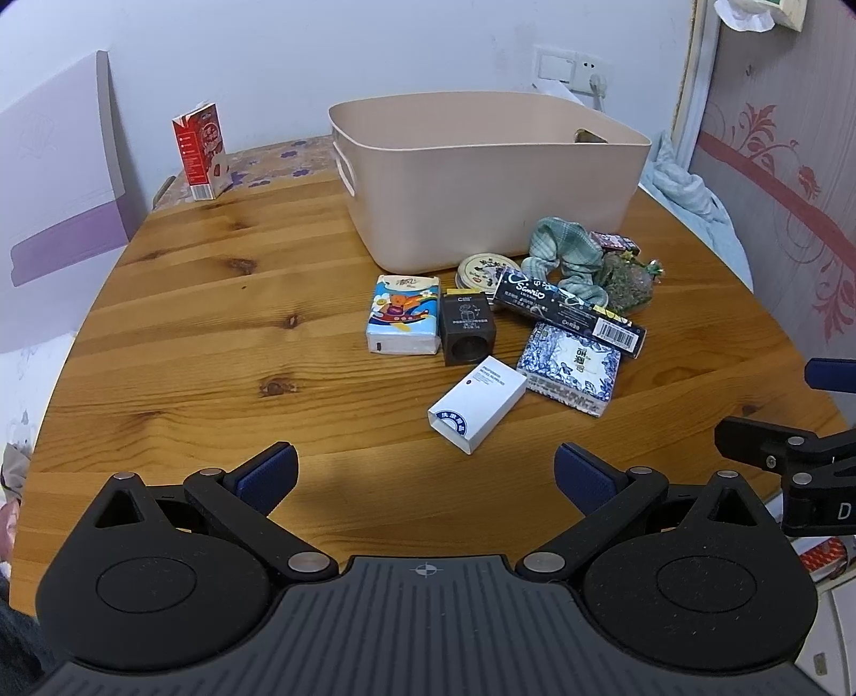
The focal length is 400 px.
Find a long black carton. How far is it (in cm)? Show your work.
Location: (570, 311)
Endpoints: (563, 329), (576, 297)
Size in the image = √((576 − 563)² + (329 − 297)²) = 35 px
Real size ≈ 2.4 cm
Depth = focal length × real size / size in the image = 400 × 2.4 / 35 = 27.4 cm
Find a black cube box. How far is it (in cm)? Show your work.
Location: (466, 330)
Endpoints: (466, 289), (468, 364)
Size in the image = √((468 − 466)² + (364 − 289)²) = 75 px
Real size ≈ 5.2 cm
Depth = focal length × real size / size in the image = 400 × 5.2 / 75 = 27.7 cm
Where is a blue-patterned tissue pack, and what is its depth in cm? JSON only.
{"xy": [570, 375], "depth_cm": 23.9}
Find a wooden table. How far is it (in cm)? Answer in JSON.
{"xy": [213, 300], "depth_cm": 32.3}
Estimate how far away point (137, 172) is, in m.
0.58
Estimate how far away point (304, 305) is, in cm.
31.5
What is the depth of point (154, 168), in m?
0.59
